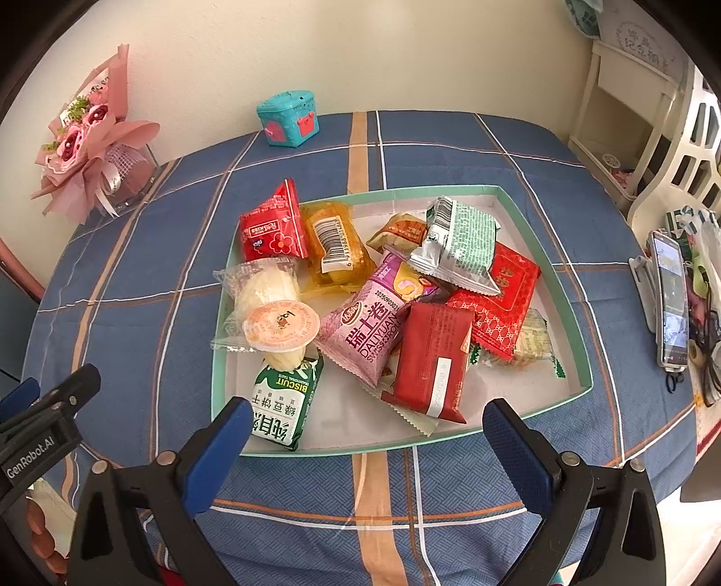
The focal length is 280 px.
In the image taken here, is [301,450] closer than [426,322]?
No

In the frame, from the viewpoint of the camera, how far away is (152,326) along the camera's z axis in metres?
0.248

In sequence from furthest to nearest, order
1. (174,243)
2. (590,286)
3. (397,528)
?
(174,243) → (590,286) → (397,528)

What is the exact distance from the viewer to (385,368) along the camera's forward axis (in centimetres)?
19.1

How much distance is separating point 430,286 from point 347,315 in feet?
0.217

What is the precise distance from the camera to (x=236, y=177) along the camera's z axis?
353 millimetres

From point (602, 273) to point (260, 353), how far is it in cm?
37.6

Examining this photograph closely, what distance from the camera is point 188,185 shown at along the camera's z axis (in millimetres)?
370

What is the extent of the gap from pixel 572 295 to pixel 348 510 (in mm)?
280

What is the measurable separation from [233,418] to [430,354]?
0.374 feet

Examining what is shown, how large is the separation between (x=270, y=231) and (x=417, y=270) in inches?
5.02

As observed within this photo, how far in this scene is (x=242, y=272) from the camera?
0.204 m

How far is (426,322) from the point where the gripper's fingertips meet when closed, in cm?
5.8

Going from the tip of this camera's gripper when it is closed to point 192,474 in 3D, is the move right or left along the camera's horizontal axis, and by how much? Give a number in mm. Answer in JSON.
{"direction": "left", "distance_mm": 48}

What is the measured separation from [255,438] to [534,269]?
27.4cm

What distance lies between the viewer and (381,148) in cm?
34.8

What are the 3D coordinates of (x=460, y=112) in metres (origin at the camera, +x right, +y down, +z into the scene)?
(0.187, -0.403, 0.416)

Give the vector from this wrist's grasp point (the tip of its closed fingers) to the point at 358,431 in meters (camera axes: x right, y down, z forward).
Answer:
(-0.006, 0.046, 0.061)

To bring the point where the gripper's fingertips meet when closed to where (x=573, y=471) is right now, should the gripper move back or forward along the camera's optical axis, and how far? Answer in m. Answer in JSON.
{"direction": "back", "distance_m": 0.077}

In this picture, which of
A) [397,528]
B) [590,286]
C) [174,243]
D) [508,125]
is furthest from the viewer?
[508,125]

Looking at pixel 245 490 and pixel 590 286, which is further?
pixel 590 286

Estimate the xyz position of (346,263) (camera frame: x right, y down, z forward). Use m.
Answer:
(-0.015, -0.041, 0.211)

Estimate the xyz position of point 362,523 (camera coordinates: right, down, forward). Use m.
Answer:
(-0.002, 0.146, 0.157)

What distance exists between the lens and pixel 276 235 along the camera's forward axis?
8.68 inches

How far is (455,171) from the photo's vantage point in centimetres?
31.6

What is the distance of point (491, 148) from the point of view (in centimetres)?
34.6

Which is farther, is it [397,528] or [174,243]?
[174,243]
